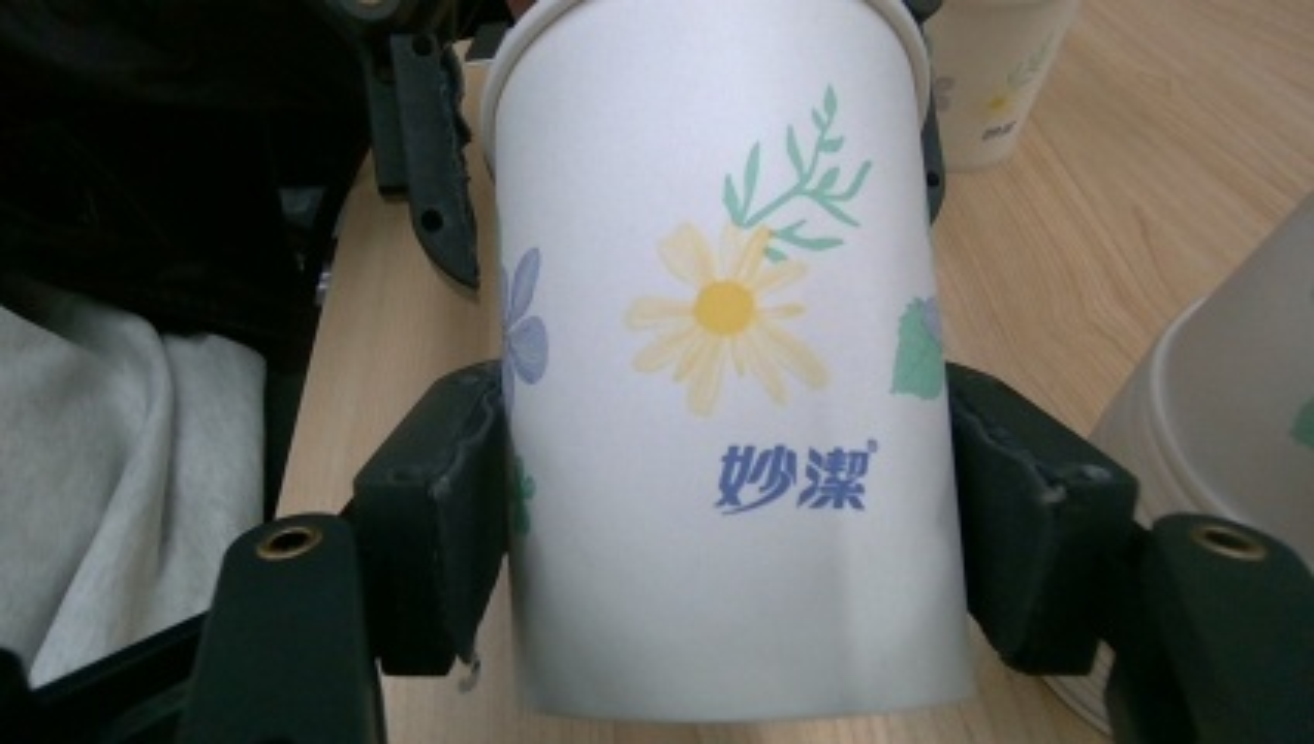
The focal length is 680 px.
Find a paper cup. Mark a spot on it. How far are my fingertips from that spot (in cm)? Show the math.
Where the fingertips would meet: pixel (709, 411), depth ≈ 11.2 cm
Paper cup: pixel (736, 565), depth ≈ 6.9 cm
Forward = object depth − fingertip depth = 6.9 − 11.2 = -4.3 cm
Right of the fingertips ≈ -0.1 cm
Down from the fingertips ≈ 1.3 cm
Straight-line distance = √(forward² + right² + down²) = √((-4.3)² + (-0.1)² + 1.3²) = 4.5 cm
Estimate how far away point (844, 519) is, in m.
0.070
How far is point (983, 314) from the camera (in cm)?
25.2
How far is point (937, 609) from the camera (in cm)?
7.3
